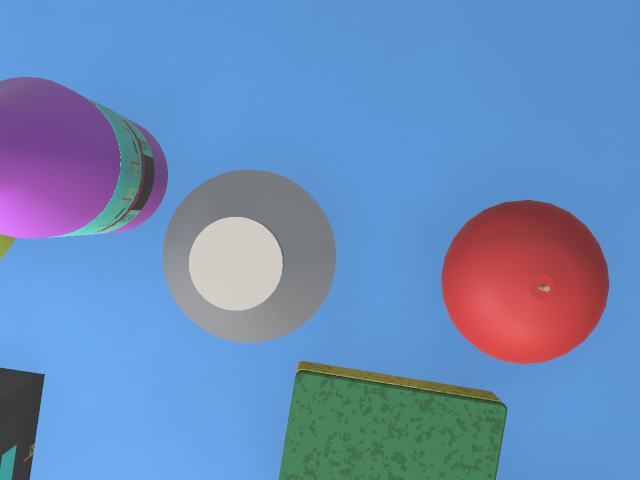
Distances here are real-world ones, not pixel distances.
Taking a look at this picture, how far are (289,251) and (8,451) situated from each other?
0.673 feet

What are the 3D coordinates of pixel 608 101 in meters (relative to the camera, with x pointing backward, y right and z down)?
(-0.486, 0.149, -0.072)

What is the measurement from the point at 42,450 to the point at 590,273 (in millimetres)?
291

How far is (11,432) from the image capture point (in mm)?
445

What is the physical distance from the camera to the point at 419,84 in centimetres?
48.5

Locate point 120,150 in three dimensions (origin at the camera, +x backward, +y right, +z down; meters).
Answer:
(-0.372, -0.079, -0.035)

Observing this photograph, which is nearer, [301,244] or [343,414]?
[301,244]

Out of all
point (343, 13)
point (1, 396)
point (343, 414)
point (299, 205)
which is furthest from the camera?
point (343, 13)

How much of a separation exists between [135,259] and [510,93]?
0.696ft

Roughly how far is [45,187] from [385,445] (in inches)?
8.58

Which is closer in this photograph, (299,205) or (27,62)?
(299,205)

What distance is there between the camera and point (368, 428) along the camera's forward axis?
17.87 inches

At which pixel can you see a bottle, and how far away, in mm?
[249, 256], 300 mm

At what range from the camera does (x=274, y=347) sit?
19.24 inches

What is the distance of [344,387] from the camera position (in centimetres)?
45.4

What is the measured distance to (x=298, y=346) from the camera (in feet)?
1.60

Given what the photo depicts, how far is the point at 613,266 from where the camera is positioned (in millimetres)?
488

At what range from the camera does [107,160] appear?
1.144 ft
